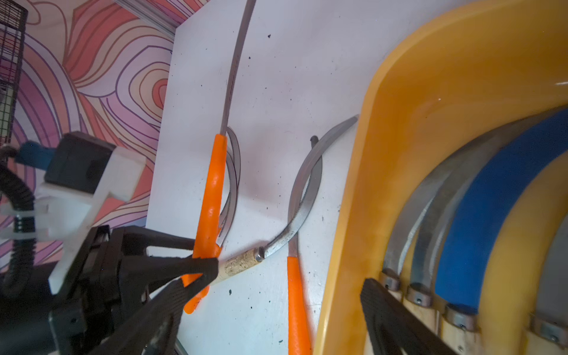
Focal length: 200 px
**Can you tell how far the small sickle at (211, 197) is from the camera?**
195mm.

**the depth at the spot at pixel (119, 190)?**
140mm.

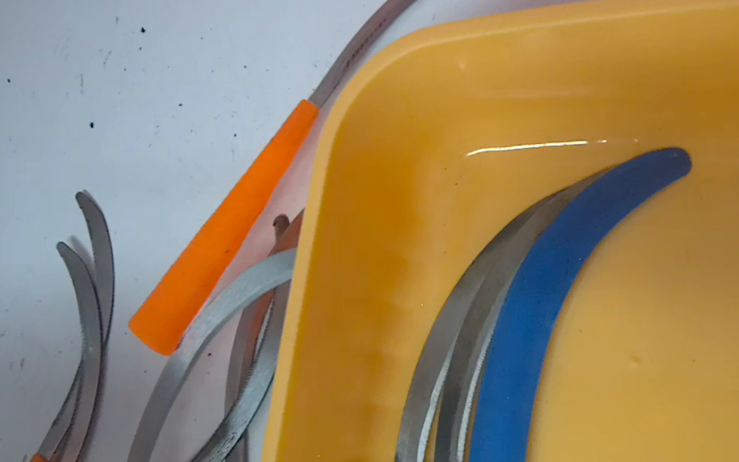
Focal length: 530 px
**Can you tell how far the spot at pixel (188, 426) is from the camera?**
333mm.

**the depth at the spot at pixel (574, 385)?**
213mm.

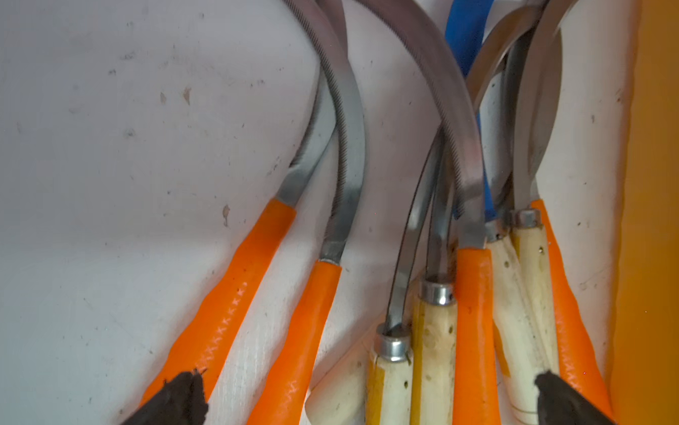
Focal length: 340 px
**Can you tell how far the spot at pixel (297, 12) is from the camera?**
184mm.

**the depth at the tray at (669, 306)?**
157mm.

